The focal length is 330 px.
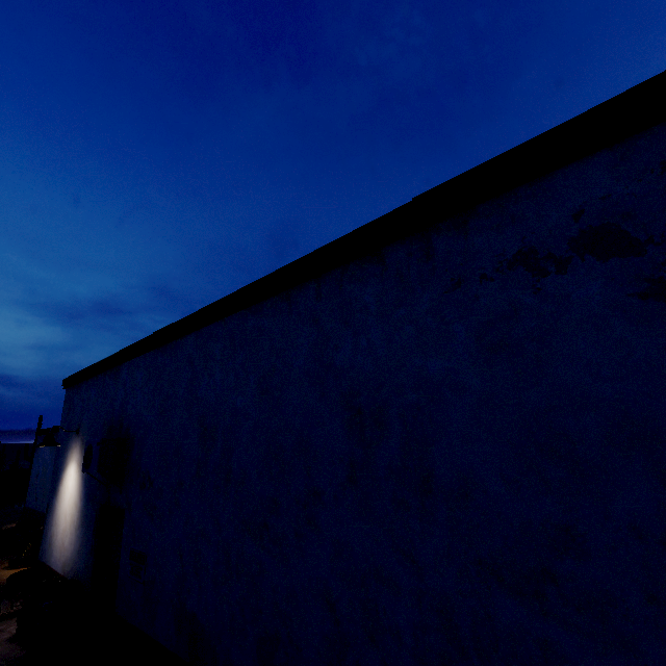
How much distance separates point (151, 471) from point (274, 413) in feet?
9.64

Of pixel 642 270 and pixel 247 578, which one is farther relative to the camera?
pixel 247 578

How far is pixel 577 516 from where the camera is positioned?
189 centimetres

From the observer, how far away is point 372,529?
2.66 meters

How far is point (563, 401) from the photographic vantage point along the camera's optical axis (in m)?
2.03

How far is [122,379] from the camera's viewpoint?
6617mm

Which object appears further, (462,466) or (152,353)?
(152,353)

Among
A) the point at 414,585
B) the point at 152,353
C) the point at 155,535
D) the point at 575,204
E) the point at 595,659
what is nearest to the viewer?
the point at 595,659

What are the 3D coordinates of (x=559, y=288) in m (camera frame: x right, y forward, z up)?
(1.46, 2.15, 0.29)

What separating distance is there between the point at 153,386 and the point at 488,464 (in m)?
5.34

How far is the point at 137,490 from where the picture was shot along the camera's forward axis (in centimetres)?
533

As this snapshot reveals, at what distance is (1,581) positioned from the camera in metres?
8.79

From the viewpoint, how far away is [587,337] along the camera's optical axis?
201cm

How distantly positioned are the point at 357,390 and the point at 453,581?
58.8 inches

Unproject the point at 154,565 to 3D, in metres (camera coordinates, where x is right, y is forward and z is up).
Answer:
(-2.47, 4.61, -3.22)

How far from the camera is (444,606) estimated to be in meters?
2.23

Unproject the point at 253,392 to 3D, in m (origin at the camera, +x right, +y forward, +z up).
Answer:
(-0.94, 3.93, -0.71)

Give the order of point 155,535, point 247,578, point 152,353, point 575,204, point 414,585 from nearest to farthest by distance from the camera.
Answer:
point 575,204 → point 414,585 → point 247,578 → point 155,535 → point 152,353

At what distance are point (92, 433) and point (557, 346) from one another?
28.0 ft

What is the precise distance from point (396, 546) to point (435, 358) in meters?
1.45

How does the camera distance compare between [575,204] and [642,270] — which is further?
[575,204]

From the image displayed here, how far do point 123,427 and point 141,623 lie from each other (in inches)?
119

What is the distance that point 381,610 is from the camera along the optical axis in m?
2.50
